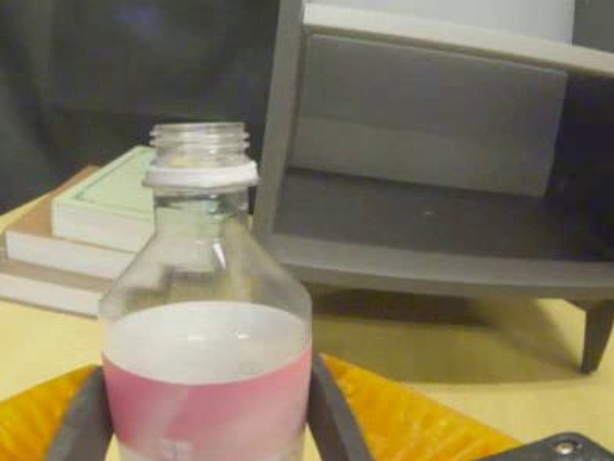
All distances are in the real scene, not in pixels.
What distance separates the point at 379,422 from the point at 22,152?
100.3 centimetres

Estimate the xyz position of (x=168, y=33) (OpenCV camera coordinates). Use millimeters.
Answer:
(-237, -385, 781)

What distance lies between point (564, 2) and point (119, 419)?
74.5cm

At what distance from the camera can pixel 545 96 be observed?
61.0 centimetres

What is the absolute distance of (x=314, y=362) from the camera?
0.15 meters

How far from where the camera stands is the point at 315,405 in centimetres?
13.6

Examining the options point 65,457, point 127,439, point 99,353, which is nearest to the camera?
point 65,457

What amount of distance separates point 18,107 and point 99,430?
953mm

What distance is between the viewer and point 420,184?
63.6cm

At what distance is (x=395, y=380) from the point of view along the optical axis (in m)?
0.48

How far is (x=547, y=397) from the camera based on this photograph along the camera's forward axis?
45.3 cm

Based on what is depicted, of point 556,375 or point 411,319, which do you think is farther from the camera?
point 411,319

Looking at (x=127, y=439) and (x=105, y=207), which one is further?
(x=105, y=207)

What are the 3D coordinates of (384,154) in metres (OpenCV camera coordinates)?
(0.104, -0.110, 0.650)

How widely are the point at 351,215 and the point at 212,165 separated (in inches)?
15.35

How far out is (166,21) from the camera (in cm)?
77.2

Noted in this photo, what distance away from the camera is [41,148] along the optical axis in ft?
2.93

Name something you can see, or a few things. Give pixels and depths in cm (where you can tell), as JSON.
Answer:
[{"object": "bottle", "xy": [204, 378], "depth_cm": 11.4}, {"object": "cabinet", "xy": [464, 18]}]
